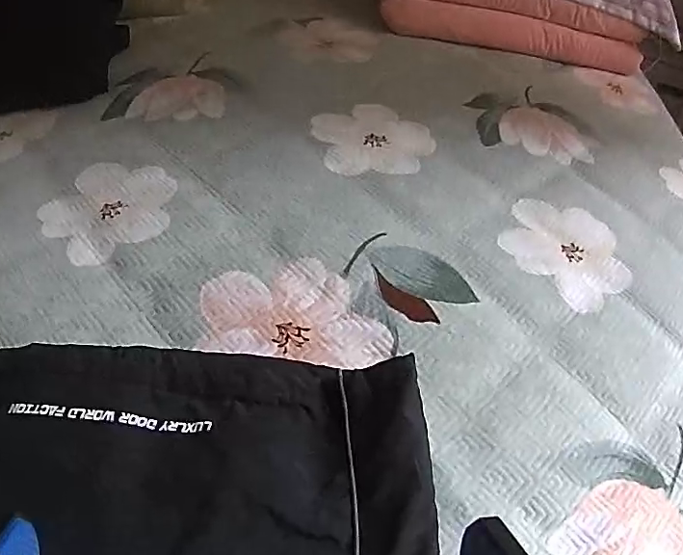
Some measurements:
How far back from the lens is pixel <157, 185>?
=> Roughly 70.4cm.
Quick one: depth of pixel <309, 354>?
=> Roughly 56.2cm.
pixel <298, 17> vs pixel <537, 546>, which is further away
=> Pixel <298, 17>.
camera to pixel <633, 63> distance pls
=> Roughly 107.9cm.
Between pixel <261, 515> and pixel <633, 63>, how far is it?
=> Roughly 115.5cm.
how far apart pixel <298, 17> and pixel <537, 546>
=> Roughly 98.9cm.
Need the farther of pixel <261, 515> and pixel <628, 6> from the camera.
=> Pixel <628, 6>.
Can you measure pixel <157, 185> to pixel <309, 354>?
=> Roughly 30.7cm.
